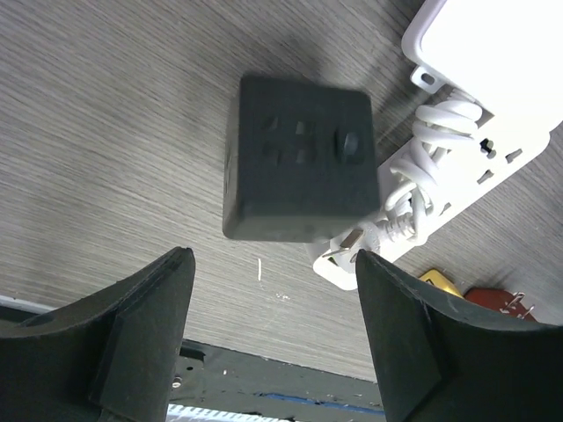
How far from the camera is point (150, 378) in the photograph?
0.097m

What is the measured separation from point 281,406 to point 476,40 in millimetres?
411

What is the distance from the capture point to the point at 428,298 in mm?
88

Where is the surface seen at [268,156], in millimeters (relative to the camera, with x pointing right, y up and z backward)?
(-5, 22, -136)

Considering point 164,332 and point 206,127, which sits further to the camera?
point 206,127

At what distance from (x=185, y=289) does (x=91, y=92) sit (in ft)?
0.361

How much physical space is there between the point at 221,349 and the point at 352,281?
0.499 feet

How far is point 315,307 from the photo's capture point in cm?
30.7

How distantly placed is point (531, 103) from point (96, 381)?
0.728ft

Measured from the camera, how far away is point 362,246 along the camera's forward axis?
0.209 metres

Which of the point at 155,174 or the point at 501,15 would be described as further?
the point at 155,174

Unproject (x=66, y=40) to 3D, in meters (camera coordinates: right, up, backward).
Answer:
(-0.097, 0.077, -0.153)

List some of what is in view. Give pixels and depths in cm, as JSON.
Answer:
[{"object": "black cube adapter", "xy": [299, 167], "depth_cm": 13.8}, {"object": "short white strip", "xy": [466, 167], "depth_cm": 20.1}]

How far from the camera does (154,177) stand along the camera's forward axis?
201 millimetres

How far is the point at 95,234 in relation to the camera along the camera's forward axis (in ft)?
0.715

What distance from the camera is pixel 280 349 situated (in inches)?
13.32

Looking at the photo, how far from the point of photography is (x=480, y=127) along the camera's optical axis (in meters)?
0.186

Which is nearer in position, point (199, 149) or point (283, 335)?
point (199, 149)
